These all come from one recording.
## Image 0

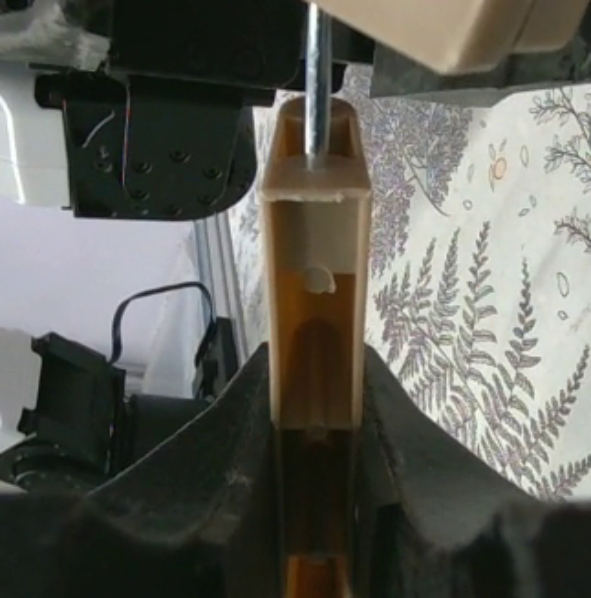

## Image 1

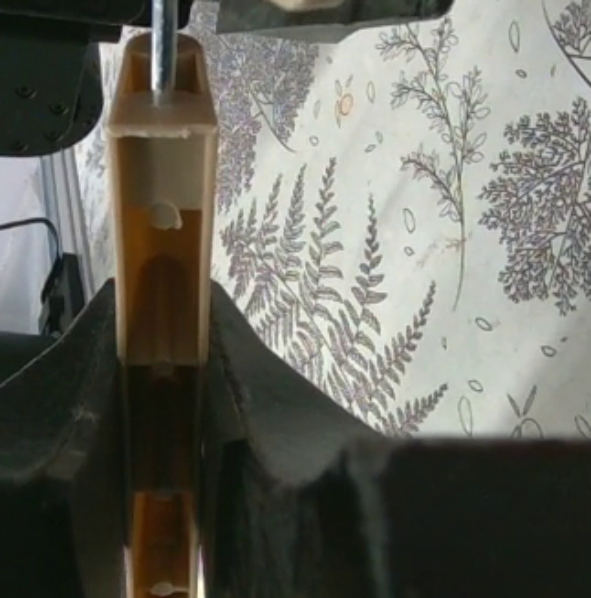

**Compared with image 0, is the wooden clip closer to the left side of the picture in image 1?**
yes

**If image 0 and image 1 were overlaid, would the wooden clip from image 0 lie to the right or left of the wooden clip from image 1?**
right

